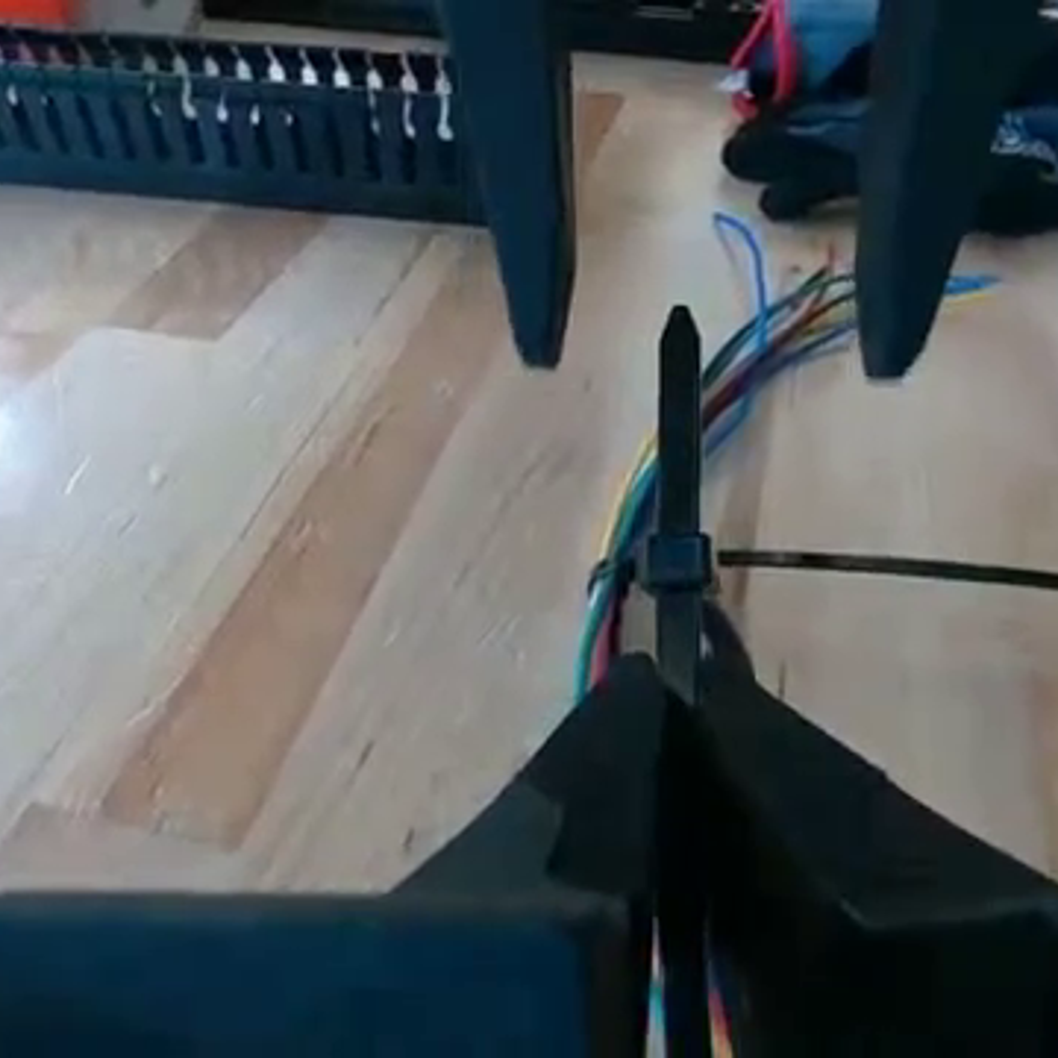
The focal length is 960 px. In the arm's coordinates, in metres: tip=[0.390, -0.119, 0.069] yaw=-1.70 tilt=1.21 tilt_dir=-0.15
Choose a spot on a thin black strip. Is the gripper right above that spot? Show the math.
Thin black strip: pixel (753, 559)
Going straight down, the gripper lands at: (612, 998)
Error right in the image ≈ 0.038 m
Error up in the image ≈ 0.107 m
Image right, in the arm's axes = (cos(yaw), sin(yaw)) = (cos(-1.70), sin(-1.70)) = (-0.129, -0.992)
Image up, in the arm's axes = (-sin(yaw), cos(yaw)) = (0.992, -0.129)
Move = error right × image right + error up × image up = 0.038 × (-0.129, -0.992) + 0.107 × (0.992, -0.129) = (0.101, -0.051) m
New position = tip + move = (0.390, -0.119) + (0.101, -0.051) = (0.491, -0.170) m
Distance to move = √(0.101² + (-0.051)²) = 0.113 m
Lined up (within 0.02 m)? 0.113 ≥ 0.02, so no
